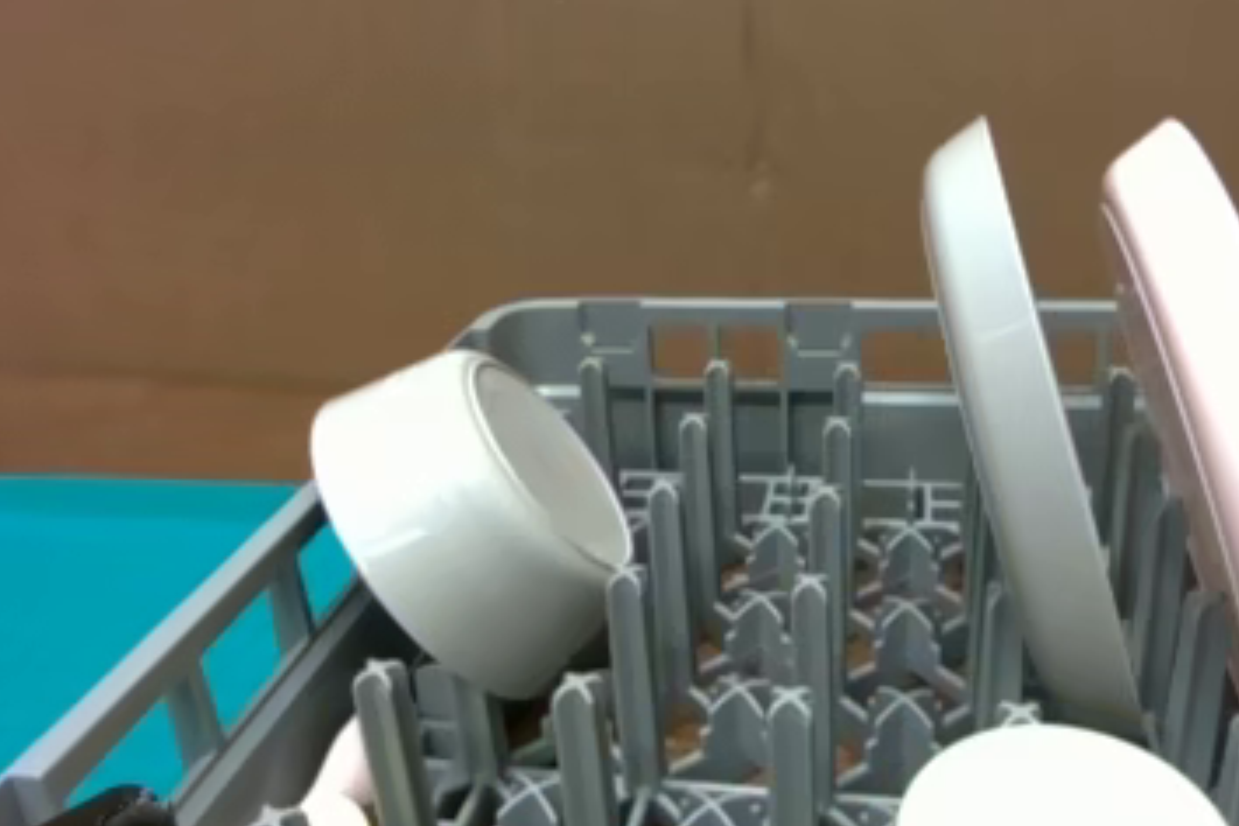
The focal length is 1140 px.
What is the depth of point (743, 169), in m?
0.601
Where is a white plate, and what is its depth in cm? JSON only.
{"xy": [995, 348], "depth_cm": 26.1}
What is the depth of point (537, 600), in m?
0.333
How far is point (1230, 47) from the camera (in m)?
0.520
